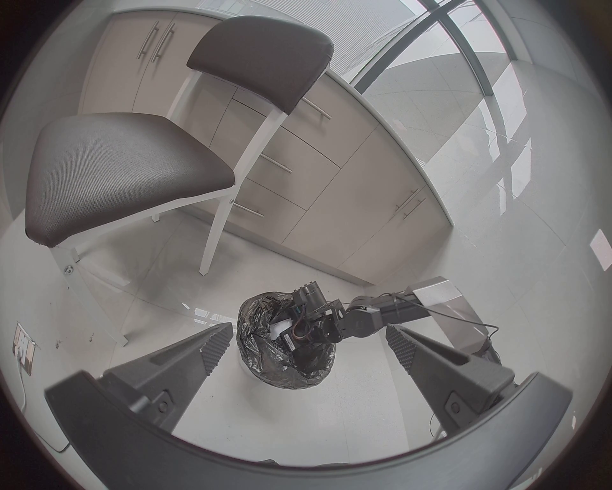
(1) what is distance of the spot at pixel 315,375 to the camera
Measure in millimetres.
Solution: Estimated at 306 millimetres.
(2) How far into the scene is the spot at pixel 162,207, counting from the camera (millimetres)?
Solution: Estimated at 190 millimetres.
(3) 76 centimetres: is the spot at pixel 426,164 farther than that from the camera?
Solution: Yes.
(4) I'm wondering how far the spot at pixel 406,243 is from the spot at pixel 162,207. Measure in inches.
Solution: 42.6 inches
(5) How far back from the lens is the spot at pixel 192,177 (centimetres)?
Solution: 22.8 centimetres, roughly.
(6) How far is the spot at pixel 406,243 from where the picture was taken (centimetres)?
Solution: 90.2 centimetres from the camera.
